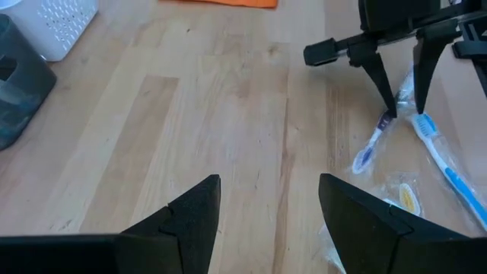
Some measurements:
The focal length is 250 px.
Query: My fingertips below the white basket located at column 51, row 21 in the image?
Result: Yes
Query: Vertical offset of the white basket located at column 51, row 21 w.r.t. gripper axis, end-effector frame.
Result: Up by 91 mm
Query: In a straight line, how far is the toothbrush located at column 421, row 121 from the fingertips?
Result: Roughly 242 mm
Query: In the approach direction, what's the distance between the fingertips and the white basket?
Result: Roughly 246 mm
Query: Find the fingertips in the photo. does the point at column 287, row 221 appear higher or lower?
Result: Lower
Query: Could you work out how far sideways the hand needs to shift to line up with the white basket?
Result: Left by 259 mm
